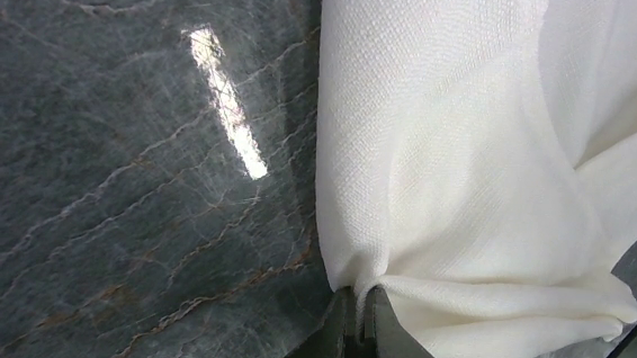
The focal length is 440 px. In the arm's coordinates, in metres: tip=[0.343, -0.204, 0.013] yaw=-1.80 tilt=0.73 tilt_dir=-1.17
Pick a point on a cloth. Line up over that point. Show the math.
Cloth: pixel (513, 118)
Spot straight below the gripper: (350, 288)
Offset right in the picture ~ 0.070 m
Offset up in the picture ~ 0.050 m
Picture right, in the arm's axes = (cos(yaw), sin(yaw)) = (cos(-1.80), sin(-1.80)) = (-0.227, -0.974)
Picture up, in the arm's axes = (-sin(yaw), cos(yaw)) = (0.974, -0.227)
Move = offset right * picture right + offset up * picture up = 0.070 * (-0.227, -0.974) + 0.050 * (0.974, -0.227) = (0.033, -0.080) m
Goal = tip + move = (0.343, -0.204) + (0.033, -0.080) = (0.376, -0.284) m
Distance to move = sqrt(0.033**2 + (-0.080)**2) = 0.087 m
Lined up before moving (within 0.02 m)? 0.087 >= 0.02, so no
